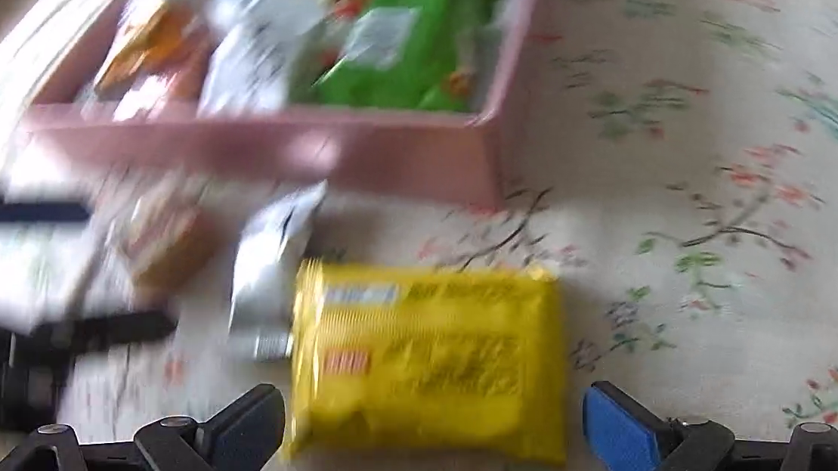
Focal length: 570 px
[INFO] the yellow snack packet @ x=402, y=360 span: 0.077 metres
